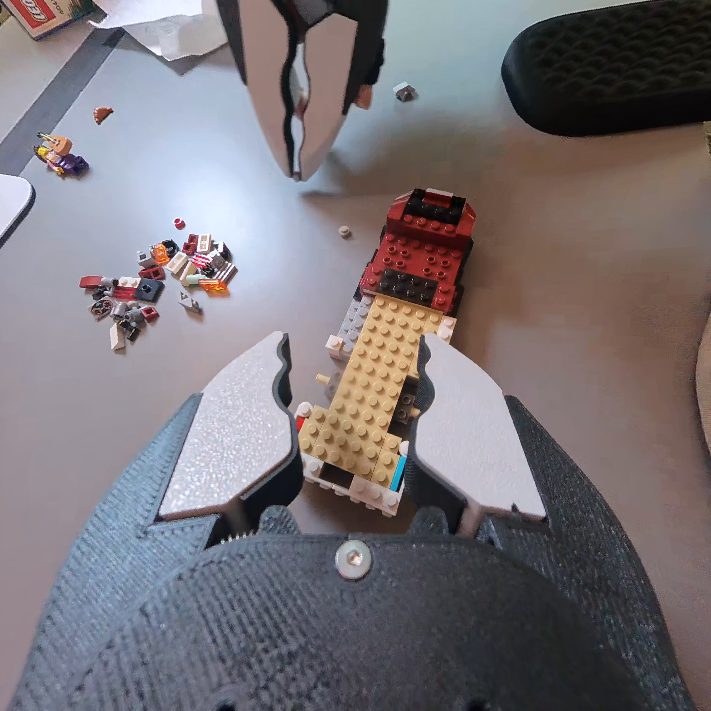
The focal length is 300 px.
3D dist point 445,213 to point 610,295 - 11.6 cm
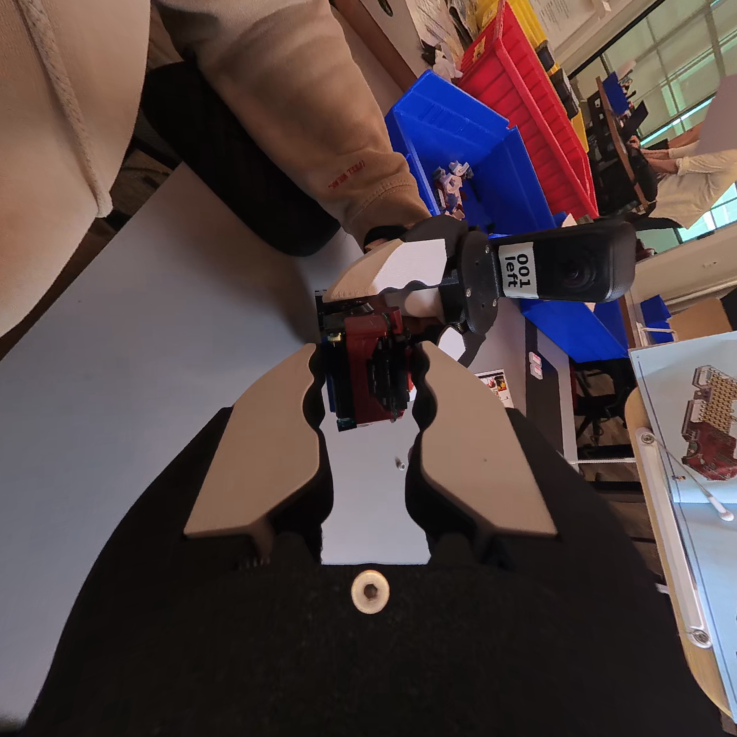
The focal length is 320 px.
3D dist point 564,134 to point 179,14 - 91.4 cm
